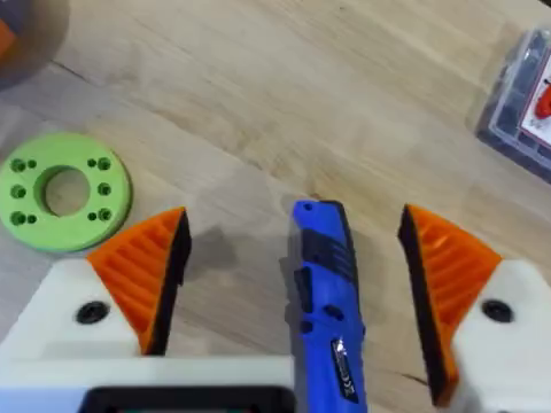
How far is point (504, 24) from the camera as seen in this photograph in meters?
0.446

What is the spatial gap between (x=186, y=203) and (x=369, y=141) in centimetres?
17.9

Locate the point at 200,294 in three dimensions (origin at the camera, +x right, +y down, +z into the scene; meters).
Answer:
(-0.061, 0.072, 0.346)

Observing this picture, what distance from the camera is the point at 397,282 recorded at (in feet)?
1.250

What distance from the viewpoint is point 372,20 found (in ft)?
1.363

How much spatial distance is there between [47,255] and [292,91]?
24.6 cm

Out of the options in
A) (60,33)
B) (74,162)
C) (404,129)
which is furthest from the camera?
(404,129)

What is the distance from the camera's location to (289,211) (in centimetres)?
37.1

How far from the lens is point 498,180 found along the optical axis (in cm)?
41.7

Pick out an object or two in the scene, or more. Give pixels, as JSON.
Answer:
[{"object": "screwdriver", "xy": [321, 301]}]

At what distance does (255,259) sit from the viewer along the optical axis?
359mm

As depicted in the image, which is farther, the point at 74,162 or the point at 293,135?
the point at 293,135

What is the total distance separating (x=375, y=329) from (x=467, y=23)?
33.3 centimetres

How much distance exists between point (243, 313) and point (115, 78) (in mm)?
226

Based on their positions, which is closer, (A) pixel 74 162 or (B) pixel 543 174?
(A) pixel 74 162

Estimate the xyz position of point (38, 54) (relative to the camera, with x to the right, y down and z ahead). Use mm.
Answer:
(-194, -125, 348)

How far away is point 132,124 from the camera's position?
0.355 m

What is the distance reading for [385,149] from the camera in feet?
1.304
